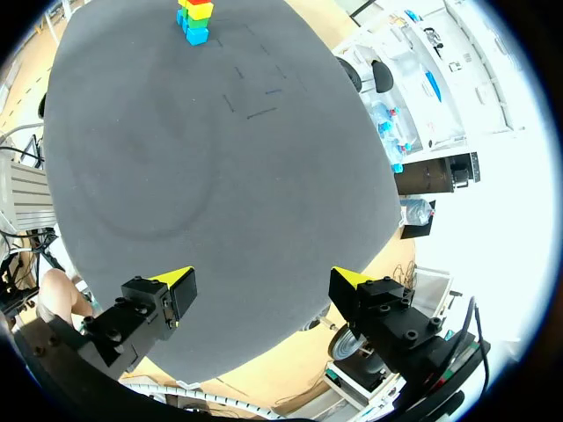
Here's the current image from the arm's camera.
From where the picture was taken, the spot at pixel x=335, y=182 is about 32.8 centimeters away.
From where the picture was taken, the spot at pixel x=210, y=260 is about 24.5 centimeters away.
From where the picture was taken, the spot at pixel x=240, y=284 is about 26.1 centimeters away.
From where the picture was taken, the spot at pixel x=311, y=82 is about 31.6 centimeters away.
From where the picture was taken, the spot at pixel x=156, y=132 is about 21.4 centimeters away.
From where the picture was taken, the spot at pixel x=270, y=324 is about 27.8 centimeters away.
